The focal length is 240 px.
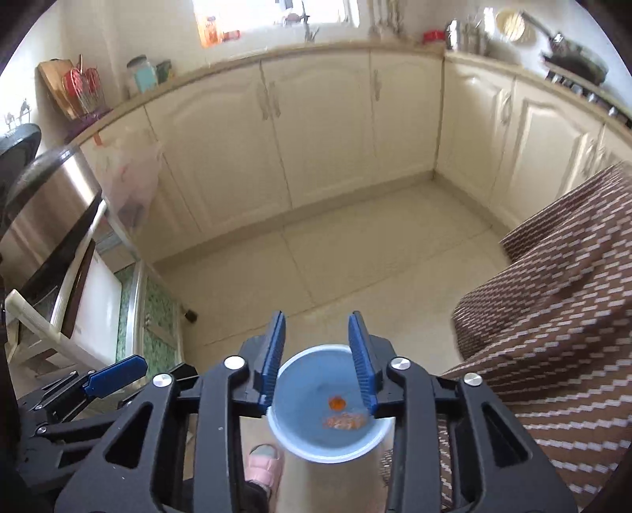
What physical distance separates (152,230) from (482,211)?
61.19 inches

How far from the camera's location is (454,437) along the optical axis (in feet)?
0.171

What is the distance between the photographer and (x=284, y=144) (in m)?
0.870

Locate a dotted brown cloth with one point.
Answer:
[553,315]

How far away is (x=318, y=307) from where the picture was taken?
83.8 centimetres

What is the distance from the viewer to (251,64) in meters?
0.609

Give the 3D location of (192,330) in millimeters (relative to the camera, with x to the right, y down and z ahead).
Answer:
(-467, 280, 821)

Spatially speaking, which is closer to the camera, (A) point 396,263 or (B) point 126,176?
(B) point 126,176

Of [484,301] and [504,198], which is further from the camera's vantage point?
[504,198]

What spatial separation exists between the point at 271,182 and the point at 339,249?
0.398m

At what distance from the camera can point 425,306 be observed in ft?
2.545

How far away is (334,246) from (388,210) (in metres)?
0.350

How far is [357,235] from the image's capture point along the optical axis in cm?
105.4

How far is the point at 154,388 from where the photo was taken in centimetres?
5.8

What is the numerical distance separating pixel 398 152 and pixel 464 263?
61.2 cm

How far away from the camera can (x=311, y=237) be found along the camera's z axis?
3.537 feet

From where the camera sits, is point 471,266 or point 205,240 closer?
point 471,266

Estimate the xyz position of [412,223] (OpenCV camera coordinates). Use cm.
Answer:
(45.1, -15.6, 106.3)
